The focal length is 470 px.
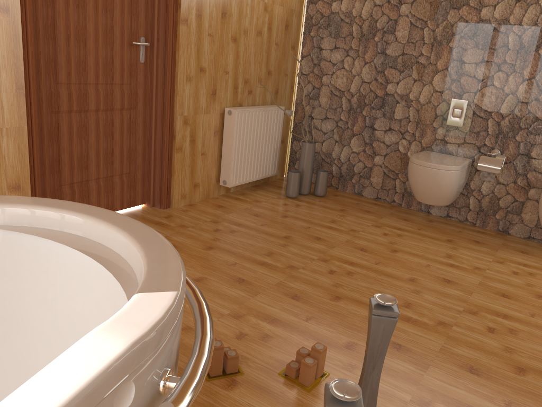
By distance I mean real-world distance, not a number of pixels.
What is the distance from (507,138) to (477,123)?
0.77 feet

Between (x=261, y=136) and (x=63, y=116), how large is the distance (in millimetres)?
1606

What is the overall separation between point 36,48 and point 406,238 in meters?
2.53

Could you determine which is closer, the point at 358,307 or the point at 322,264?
the point at 358,307

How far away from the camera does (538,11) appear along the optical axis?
3.15 m

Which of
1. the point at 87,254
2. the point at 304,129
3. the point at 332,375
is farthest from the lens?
the point at 304,129

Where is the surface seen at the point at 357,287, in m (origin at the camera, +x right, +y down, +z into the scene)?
(0.45, 0.44, 2.47)

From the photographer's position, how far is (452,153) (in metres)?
3.64

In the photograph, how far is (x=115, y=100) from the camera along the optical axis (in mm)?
2897

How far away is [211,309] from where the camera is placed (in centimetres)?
211

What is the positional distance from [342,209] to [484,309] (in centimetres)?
153

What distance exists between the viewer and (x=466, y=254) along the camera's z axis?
121 inches

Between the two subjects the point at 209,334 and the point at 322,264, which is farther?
the point at 322,264

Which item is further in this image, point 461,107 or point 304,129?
point 304,129

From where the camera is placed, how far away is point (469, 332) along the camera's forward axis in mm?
2154

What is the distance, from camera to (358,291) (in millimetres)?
2427

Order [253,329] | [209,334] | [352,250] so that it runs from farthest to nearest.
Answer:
[352,250] > [253,329] > [209,334]

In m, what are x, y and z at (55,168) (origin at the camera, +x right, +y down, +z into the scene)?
(-1.23, -0.20, 2.68)

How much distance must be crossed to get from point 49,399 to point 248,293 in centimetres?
169

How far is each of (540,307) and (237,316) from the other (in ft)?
5.27

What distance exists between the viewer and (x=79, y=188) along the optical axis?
9.32 ft

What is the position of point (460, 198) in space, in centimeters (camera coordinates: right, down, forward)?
(148, -4, 367)

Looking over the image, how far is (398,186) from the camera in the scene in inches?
155
